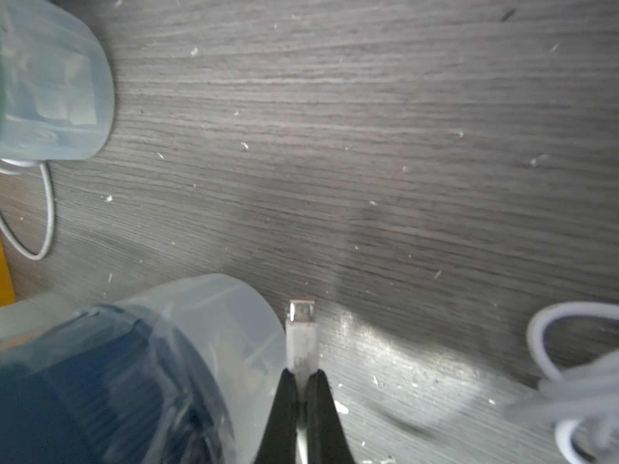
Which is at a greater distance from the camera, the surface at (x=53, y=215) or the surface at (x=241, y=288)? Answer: surface at (x=53, y=215)
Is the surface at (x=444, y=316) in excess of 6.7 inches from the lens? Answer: No.
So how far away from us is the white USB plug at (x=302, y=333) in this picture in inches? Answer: 3.1
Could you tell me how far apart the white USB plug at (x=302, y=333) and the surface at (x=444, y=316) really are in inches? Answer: 2.4
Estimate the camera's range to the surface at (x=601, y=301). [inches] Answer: 3.2
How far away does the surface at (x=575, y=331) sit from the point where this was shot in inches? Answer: 3.4
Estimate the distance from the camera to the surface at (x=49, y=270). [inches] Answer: 9.3
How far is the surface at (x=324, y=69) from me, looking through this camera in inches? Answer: 4.2
